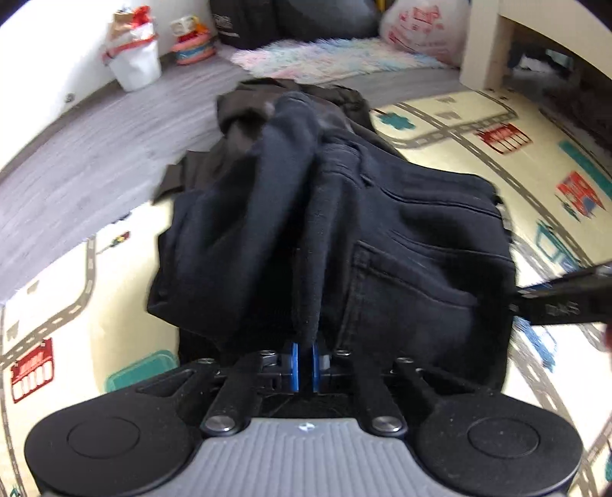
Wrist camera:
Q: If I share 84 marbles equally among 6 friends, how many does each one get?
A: Each friend gets 14 marbles.
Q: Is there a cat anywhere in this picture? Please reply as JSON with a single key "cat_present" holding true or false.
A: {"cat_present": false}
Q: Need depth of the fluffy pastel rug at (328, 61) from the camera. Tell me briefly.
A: Somewhere near 65.8 centimetres.
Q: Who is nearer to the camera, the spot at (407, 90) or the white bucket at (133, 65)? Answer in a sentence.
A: It's the spot at (407, 90).
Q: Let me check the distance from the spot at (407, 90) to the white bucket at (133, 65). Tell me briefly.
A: Estimated: 97.6 centimetres.
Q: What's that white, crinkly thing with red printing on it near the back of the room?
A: It's a plastic bag.
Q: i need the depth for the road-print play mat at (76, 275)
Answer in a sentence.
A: I'd say 34.7 centimetres.
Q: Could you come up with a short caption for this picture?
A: Robot grippers handle dark clothing above a colorful patterned floor.
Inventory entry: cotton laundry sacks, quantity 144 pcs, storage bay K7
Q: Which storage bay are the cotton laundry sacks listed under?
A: The cotton laundry sacks are listed under storage bay K7.
